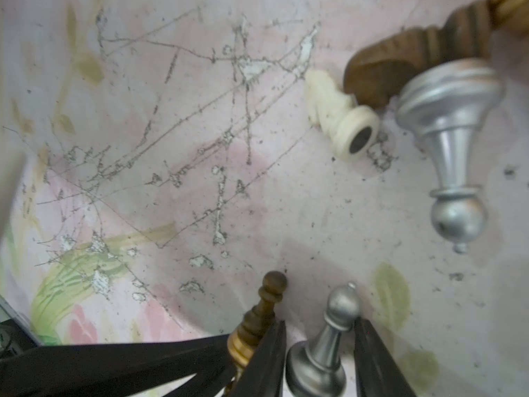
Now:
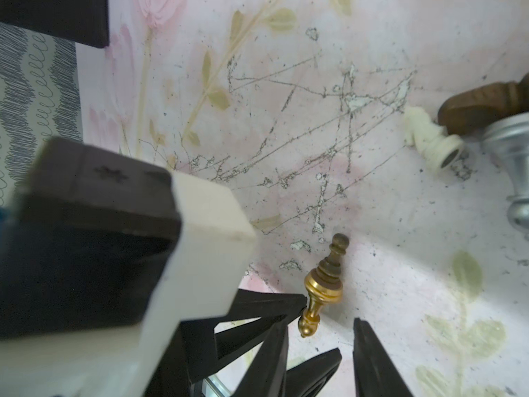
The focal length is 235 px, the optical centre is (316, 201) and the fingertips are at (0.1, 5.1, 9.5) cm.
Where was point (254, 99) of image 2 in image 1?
[131, 67]
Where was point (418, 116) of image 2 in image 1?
[320, 83]
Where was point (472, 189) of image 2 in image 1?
[394, 182]
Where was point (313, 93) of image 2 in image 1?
[200, 57]
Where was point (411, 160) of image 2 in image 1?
[321, 146]
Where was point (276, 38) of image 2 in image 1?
out of view
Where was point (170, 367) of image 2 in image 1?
out of view
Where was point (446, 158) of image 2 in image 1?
[354, 137]
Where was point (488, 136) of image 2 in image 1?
[403, 102]
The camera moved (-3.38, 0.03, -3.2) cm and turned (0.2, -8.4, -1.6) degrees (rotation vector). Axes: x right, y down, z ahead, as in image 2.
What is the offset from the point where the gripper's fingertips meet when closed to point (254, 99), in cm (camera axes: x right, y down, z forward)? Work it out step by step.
Same point in image 1: (131, 67)
Lens distortion: small
Corrected for the turn = (131, 67) rotated by (-0.2, 8.4, 1.6) degrees = (185, 76)
Shift in x = 185 - 254 = -69 px
Pixels from centre = 185 - 316 = -131 px
Depth = (focal length · move right - pixels from centre · move ahead) / shift = (235 · (-3.38) - (-131) · (-3.2)) / (-69) = (-794.3 - 419.2) / (-69) = -1213.5 / (-69) = 17.6 cm
Right of the camera ≈ -4.6 cm
Down from the camera ≈ -7.1 cm
From the fingertips = (right, down, depth) - fingertips = (-4.6, -7.1, 17.6) - (0.1, 5.1, 9.5) = (-4.7, -12.2, 8.1) cm
Would closing now pinch that exact spot? no
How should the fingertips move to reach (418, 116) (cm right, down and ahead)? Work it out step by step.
Same point in image 1: (320, 83)
Lens distortion: small
Corrected for the turn = (320, 83) rotated by (-0.2, 8.4, 1.6) degrees = (358, 83)
Shift in x = 358 - 418 = -60 px
Pixels from centre = 358 - 316 = 42 px
Depth = (focal length · move right - pixels from centre · move ahead) / shift = (235 · (-3.38) - 42 · (-3.2)) / (-60) = (-794.3 - (-134.4)) / (-60) = -659.9 / (-60) = 11.0 cm
Right of the camera ≈ 4.8 cm
Down from the camera ≈ -3.7 cm
From the fingertips = (right, down, depth) - fingertips = (4.8, -3.7, 11.0) - (0.1, 5.1, 9.5) = (4.7, -8.8, 1.5) cm
Would closing now pinch that exact spot? no
